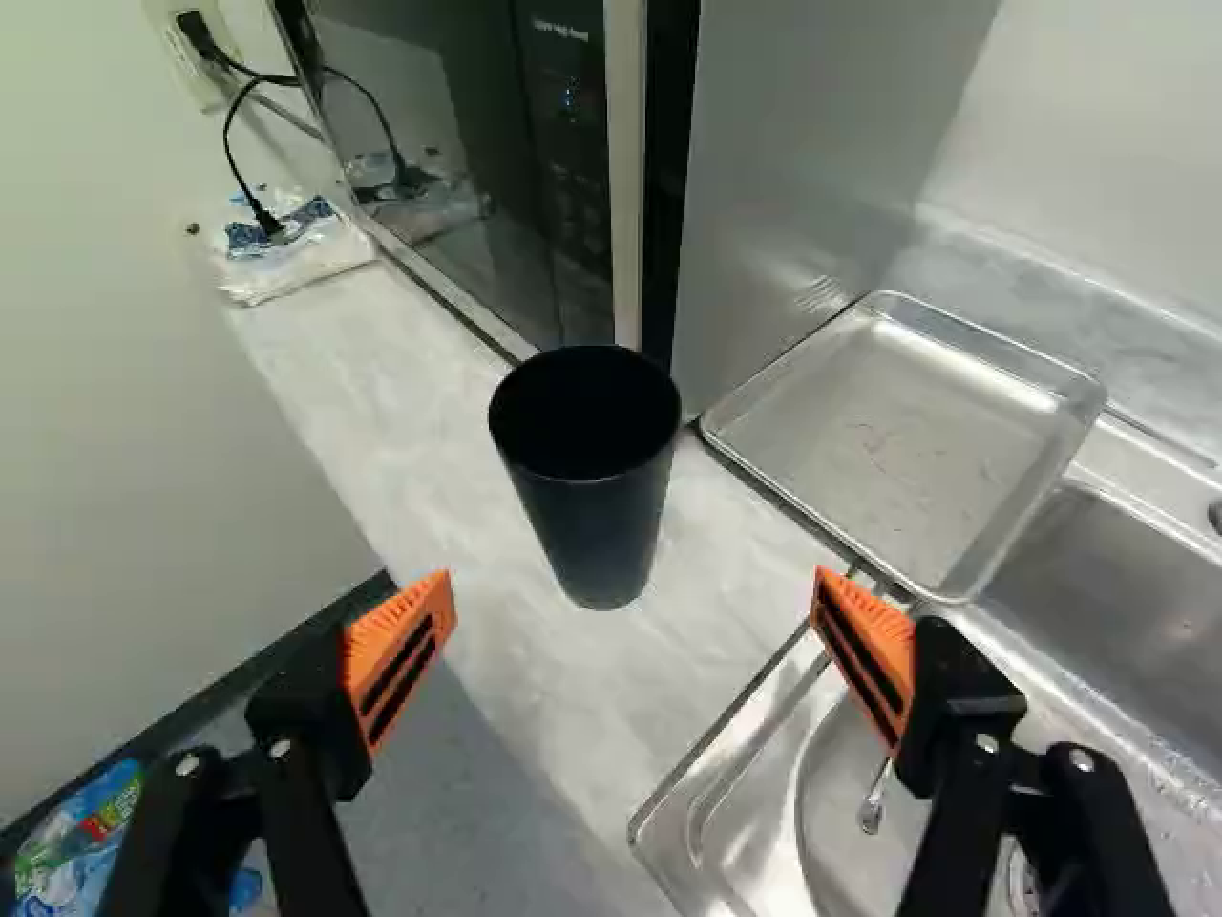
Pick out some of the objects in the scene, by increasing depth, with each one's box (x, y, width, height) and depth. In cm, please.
1. black microwave: [273, 0, 426, 365], 25.6 cm
2. black cup: [489, 346, 193, 263], 27.1 cm
3. metal baking tray: [701, 292, 405, 312], 41.1 cm
4. stainless steel sink: [630, 420, 592, 497], 41.1 cm
5. black power cord: [176, 10, 236, 227], 45.8 cm
6. white power outlet: [143, 0, 98, 113], 49.0 cm
7. clear plastic bag: [212, 189, 164, 117], 56.9 cm

